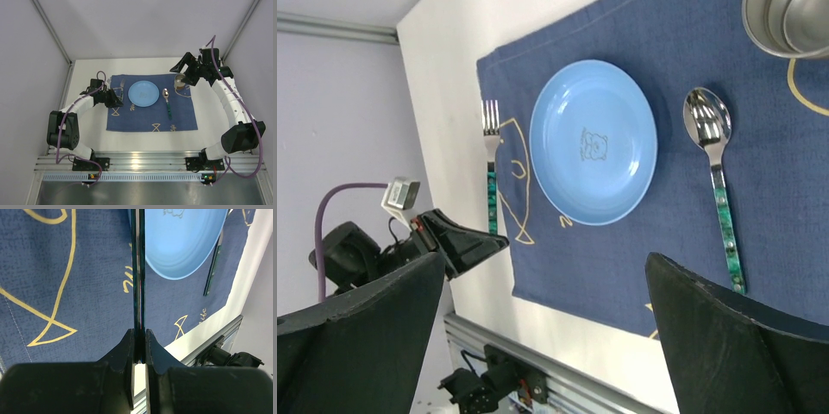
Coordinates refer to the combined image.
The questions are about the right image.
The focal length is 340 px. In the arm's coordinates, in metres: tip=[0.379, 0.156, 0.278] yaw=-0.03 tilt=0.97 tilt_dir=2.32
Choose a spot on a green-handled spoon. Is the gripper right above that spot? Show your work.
Green-handled spoon: pixel (716, 172)
Where the gripper would land: (735, 186)
Error right in the image ≈ -0.018 m
Error up in the image ≈ 0.011 m
Image right, in the arm's axes = (cos(yaw), sin(yaw)) = (cos(-0.03), sin(-0.03)) = (1.000, -0.030)
Image up, in the arm's axes = (-sin(yaw), cos(yaw)) = (0.030, 1.000)
Move = error right * image right + error up * image up = -0.018 * (1.000, -0.030) + 0.011 * (0.030, 1.000) = (-0.018, 0.012) m
New position = tip + move = (0.379, 0.156) + (-0.018, 0.012) = (0.361, 0.168) m
Distance to move = sqrt((-0.018)^2 + 0.012^2) = 0.022 m
Lined up (within 0.02 m)? 0.022 >= 0.02, so no
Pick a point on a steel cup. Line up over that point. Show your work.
Steel cup: pixel (785, 26)
Where the gripper would land: (735, 186)
Error right in the image ≈ 0.022 m
Error up in the image ≈ 0.136 m
Image right, in the arm's axes = (cos(yaw), sin(yaw)) = (cos(-0.03), sin(-0.03)) = (1.000, -0.030)
Image up, in the arm's axes = (-sin(yaw), cos(yaw)) = (0.030, 1.000)
Move = error right * image right + error up * image up = 0.022 * (1.000, -0.030) + 0.136 * (0.030, 1.000) = (0.026, 0.135) m
New position = tip + move = (0.379, 0.156) + (0.026, 0.135) = (0.405, 0.291) m
Distance to move = sqrt(0.026^2 + 0.135^2) = 0.137 m
Lined up already (within 0.02 m)? 0.137 >= 0.02, so no
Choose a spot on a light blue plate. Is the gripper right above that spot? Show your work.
Light blue plate: pixel (594, 142)
Where the gripper would land: (735, 186)
Error right in the image ≈ -0.174 m
Error up in the image ≈ 0.033 m
Image right, in the arm's axes = (cos(yaw), sin(yaw)) = (cos(-0.03), sin(-0.03)) = (1.000, -0.030)
Image up, in the arm's axes = (-sin(yaw), cos(yaw)) = (0.030, 1.000)
Move = error right * image right + error up * image up = -0.174 * (1.000, -0.030) + 0.033 * (0.030, 1.000) = (-0.173, 0.038) m
New position = tip + move = (0.379, 0.156) + (-0.173, 0.038) = (0.206, 0.194) m
Distance to move = sqrt((-0.173)^2 + 0.038^2) = 0.177 m
Lined up (within 0.02 m)? 0.177 >= 0.02, so no
